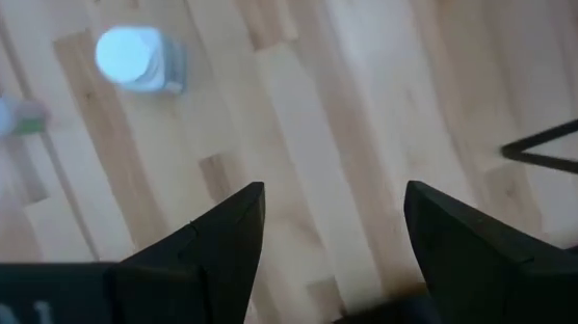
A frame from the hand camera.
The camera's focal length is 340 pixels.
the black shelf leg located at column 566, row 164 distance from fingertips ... 345 millimetres
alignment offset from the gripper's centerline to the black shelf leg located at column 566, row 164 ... 254 millimetres right; 88 millimetres down
